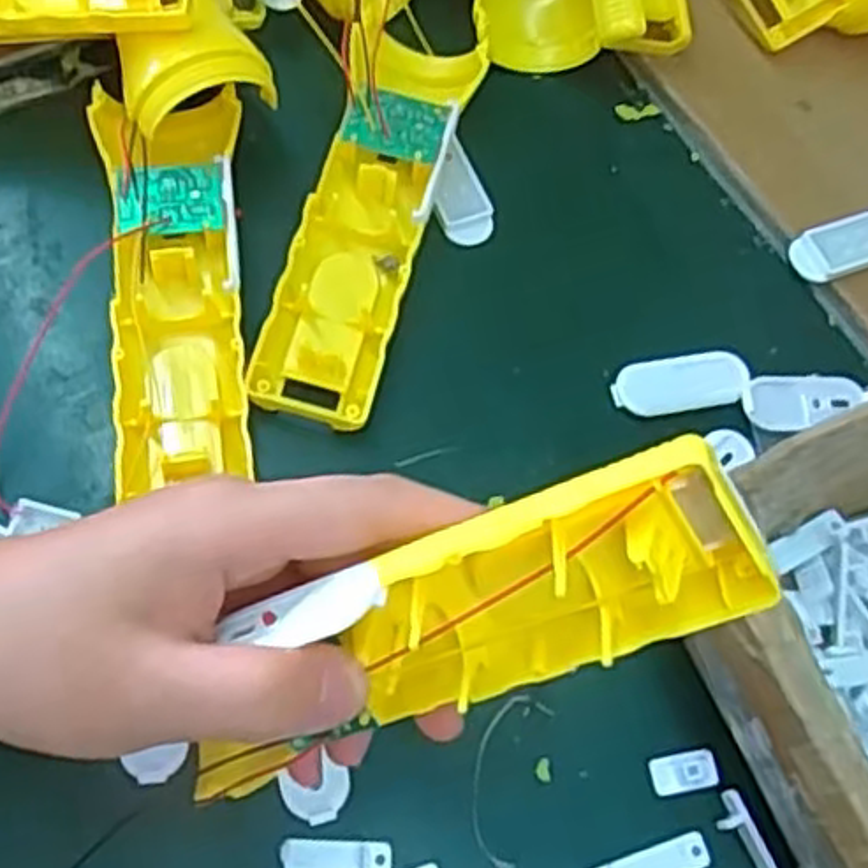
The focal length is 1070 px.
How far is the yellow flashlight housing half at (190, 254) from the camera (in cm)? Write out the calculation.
Endpoints: (181, 31), (178, 482)
Physical span ≈ 15.5 cm
Span in the image = √((181 − 178)² + (482 − 31)²) = 451 px
Distance = focal length × physical span ÷ span in the image = 1070 × 15.5 ÷ 451 = 36.8 cm
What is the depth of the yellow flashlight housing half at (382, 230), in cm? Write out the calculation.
Endpoints: (416, 50), (303, 420)
Physical span ≈ 13.8 cm
Span in the image = √((416 − 303)² + (420 − 50)²) = 387 px
Distance = focal length × physical span ÷ span in the image = 1070 × 13.8 ÷ 387 = 38.2 cm
